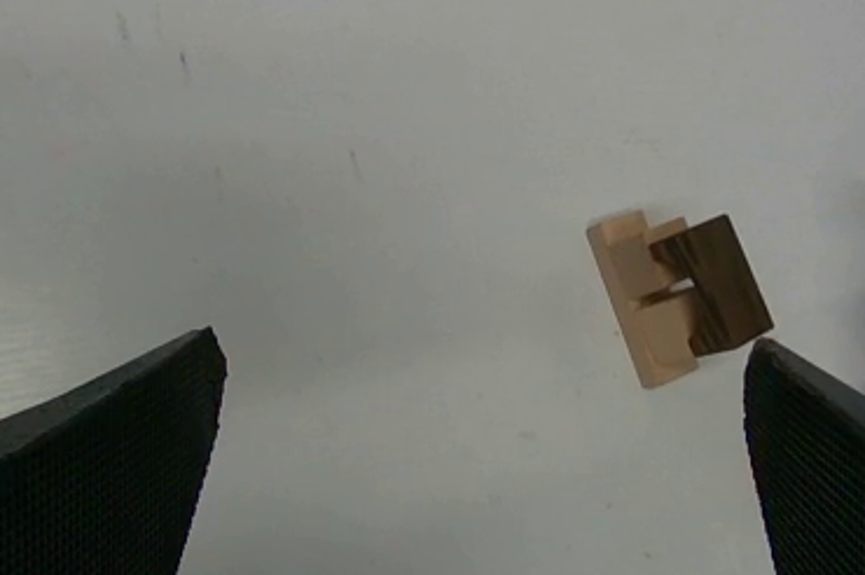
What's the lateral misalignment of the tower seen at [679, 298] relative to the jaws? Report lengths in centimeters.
8.4cm right.
